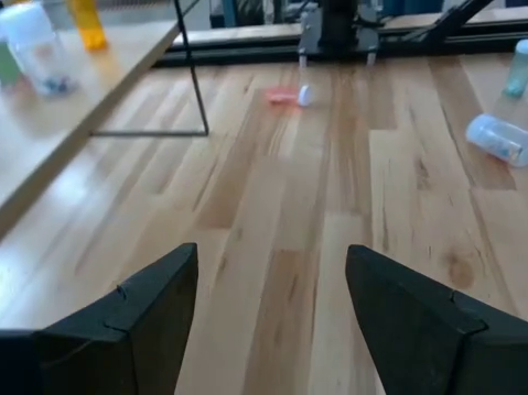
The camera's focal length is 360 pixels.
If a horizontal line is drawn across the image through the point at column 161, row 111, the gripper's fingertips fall below it.
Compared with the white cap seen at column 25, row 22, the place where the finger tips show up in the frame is lower.
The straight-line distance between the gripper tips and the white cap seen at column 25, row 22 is 268 mm.
